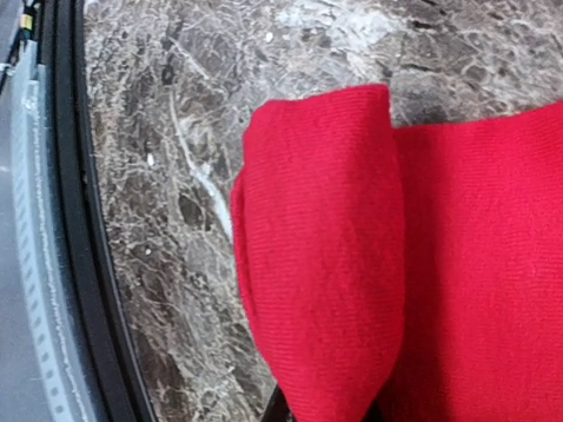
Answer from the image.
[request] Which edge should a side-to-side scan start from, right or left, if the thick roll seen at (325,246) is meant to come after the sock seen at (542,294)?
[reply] Right
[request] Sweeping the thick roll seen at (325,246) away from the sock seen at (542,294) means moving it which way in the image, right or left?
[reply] Left
